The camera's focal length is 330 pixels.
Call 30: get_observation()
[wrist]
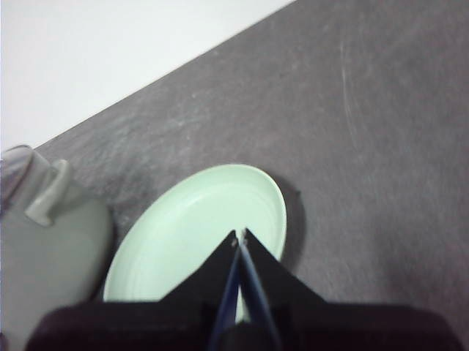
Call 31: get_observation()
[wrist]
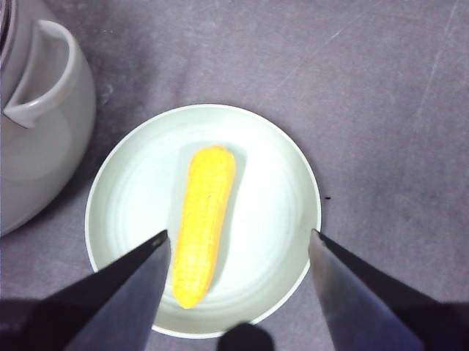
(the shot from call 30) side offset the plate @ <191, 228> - 5.3 centimeters to the left.
